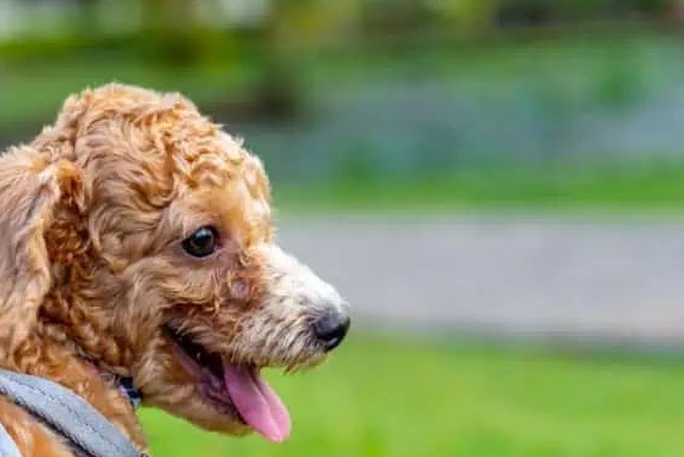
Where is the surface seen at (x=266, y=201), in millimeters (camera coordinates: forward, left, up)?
(2855, 132, 48)

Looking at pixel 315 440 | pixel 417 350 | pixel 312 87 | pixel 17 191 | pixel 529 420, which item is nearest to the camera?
pixel 17 191

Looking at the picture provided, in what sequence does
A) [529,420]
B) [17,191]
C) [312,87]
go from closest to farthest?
[17,191]
[529,420]
[312,87]

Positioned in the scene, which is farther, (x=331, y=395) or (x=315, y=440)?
(x=331, y=395)

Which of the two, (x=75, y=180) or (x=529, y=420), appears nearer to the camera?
(x=75, y=180)

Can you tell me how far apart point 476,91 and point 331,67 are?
4.27 metres

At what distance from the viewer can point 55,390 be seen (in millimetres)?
2527

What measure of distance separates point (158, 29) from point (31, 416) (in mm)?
30129

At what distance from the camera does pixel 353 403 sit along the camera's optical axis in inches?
398

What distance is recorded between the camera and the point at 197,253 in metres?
2.71

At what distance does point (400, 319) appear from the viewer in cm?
1477

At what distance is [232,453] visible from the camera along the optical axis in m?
7.71

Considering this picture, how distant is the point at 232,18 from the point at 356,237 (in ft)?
56.2

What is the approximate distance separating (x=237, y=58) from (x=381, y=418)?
24977 mm

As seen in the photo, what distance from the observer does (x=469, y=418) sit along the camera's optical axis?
9740mm

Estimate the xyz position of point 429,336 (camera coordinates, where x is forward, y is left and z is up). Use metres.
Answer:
(14.08, -0.76, -0.94)

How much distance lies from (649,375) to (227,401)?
32.3ft

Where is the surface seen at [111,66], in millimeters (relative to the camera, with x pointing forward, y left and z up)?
(34264, 4877, 3429)

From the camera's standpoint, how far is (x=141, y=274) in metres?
2.67

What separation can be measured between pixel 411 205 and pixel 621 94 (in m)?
7.33

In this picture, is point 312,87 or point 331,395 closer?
point 331,395

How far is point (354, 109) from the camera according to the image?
3011 centimetres

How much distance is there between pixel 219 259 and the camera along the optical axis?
2736mm
